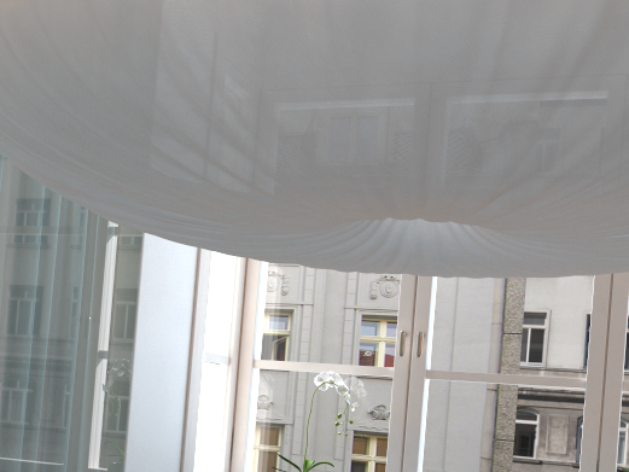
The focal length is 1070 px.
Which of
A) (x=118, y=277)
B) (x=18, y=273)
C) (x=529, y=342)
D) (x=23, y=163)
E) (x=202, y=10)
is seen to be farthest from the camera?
(x=529, y=342)

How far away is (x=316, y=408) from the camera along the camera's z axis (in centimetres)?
6293

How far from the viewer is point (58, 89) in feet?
4.38

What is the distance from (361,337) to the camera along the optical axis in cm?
6291

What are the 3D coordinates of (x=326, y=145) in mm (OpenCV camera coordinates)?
(13, -104, 1287)

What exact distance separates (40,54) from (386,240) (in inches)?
30.1

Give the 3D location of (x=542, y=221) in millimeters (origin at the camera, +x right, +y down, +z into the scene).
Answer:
(303, -16, 1492)

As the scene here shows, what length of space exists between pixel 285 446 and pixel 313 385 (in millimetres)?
3978

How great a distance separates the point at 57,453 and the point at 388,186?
6.05 ft

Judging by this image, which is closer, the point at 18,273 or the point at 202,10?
the point at 202,10

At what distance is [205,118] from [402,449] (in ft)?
9.63

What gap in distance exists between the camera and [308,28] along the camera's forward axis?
1130mm

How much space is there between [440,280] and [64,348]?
59375mm

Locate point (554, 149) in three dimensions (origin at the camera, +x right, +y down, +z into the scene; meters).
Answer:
(0.26, -0.09, 1.25)

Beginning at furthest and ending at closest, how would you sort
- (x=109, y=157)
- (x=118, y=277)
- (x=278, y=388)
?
(x=278, y=388) → (x=118, y=277) → (x=109, y=157)

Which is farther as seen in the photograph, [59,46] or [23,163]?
[23,163]

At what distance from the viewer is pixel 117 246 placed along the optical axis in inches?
128

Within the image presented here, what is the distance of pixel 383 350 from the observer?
62272 mm

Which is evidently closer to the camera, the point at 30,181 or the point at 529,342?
the point at 30,181

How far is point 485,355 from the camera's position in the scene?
196 feet

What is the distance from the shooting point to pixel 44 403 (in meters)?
2.83

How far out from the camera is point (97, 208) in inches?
69.9

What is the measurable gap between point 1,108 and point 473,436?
59415mm
